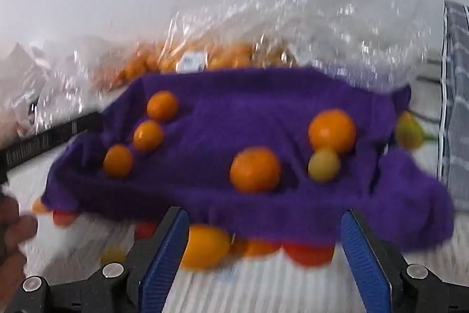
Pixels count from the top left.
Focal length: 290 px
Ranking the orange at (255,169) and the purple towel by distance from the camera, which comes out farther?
The purple towel
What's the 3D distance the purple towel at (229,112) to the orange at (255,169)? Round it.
14 cm
